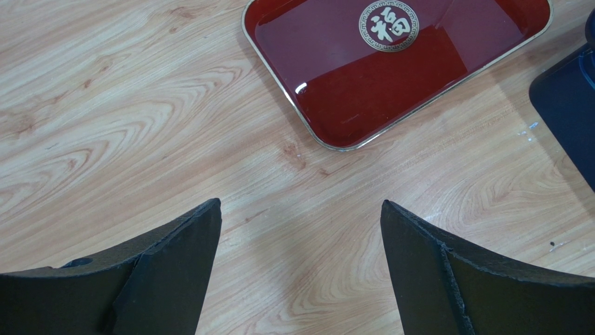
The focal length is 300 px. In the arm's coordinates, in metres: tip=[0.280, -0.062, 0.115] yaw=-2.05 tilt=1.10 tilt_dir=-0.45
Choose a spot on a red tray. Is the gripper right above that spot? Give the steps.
Red tray: pixel (364, 57)
Spot straight below the gripper: (309, 221)
Offset right in the picture ≈ 0.051 m
Offset up in the picture ≈ 0.147 m
Picture right, in the arm's axes = (cos(yaw), sin(yaw)) = (cos(-2.05), sin(-2.05)) = (-0.461, -0.887)
Picture up, in the arm's axes = (-sin(yaw), cos(yaw)) = (0.887, -0.461)
Move = offset right × picture right + offset up × picture up = 0.051 × (-0.461, -0.887) + 0.147 × (0.887, -0.461) = (0.107, -0.113) m
Goal = tip + move = (0.280, -0.062) + (0.107, -0.113) = (0.387, -0.175) m
Length of the move = √(0.107² + (-0.113)²) = 0.156 m
Lined up (within 0.02 m)? 0.156 ≥ 0.02, so no
